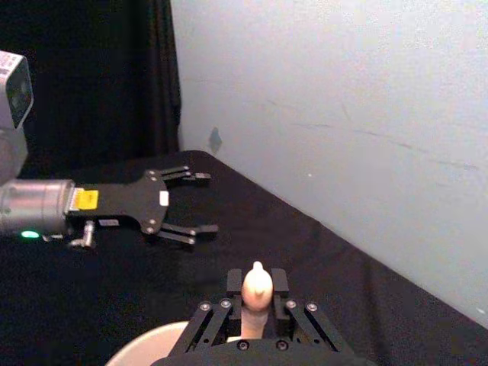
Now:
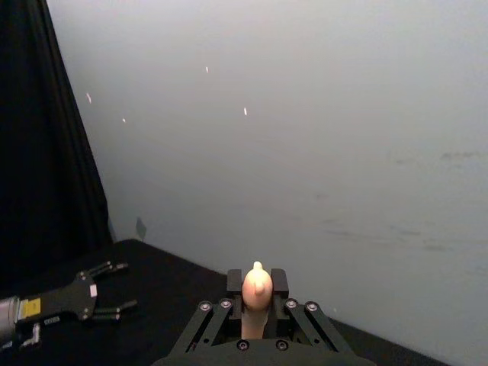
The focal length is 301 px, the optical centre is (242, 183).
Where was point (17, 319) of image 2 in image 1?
[67, 210]
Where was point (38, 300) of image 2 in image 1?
[95, 192]
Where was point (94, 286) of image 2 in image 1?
[165, 193]
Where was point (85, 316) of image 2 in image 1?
[149, 229]
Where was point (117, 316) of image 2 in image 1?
[191, 241]
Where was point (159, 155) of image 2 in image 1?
[262, 48]
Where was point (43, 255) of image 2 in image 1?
[109, 146]
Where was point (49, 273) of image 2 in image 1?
[113, 166]
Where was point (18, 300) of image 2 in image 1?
[72, 186]
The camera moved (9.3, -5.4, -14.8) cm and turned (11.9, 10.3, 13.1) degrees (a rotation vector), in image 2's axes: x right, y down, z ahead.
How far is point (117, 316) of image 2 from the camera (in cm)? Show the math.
Match in image 1: (191, 241)
Lens distortion: small
Corrected for the turn = (191, 241) rotated by (-11.9, -10.3, -13.1) degrees = (152, 332)
Shift in x = 152 - 117 = 35 px
Pixels from centre = 152 - 242 = -90 px
Depth = (focal length * move right - pixels from centre * move ahead) / shift = (301 * 9.3 - (-90) * (-14.8)) / 35 = (2799.3 - 1332) / 35 = 1467.3 / 35 = 41.9 cm
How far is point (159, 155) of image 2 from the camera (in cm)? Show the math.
Match in image 1: (262, 48)
Lens distortion: small
Corrected for the turn = (262, 48) rotated by (-11.9, -10.3, -13.1) degrees = (186, 121)
Shift in y = 121 - 155 = -34 px
Pixels from centre = 121 - 183 = -62 px
Depth = (focal length * move down - pixels from centre * move ahead) / shift = (301 * (-5.4) - (-62) * (-14.8)) / (-34) = (-1625.4 - 917.6) / (-34) = -2543 / (-34) = 74.8 cm
